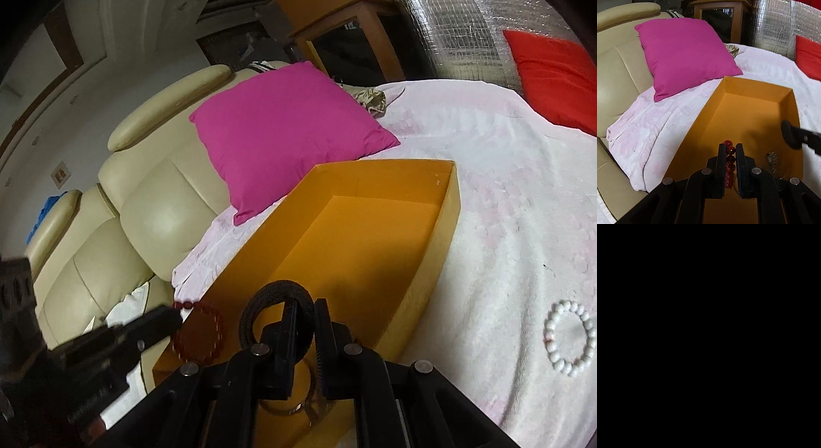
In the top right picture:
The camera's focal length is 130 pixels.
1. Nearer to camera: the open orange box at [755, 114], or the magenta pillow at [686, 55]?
The open orange box is nearer the lens.
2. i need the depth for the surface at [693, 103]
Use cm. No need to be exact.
I'd estimate 37cm.
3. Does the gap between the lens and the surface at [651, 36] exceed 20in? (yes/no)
no
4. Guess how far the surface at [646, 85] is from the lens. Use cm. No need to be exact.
Approximately 41cm.
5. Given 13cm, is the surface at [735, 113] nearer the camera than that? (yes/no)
no
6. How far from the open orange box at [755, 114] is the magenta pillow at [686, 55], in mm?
It's about 300mm.
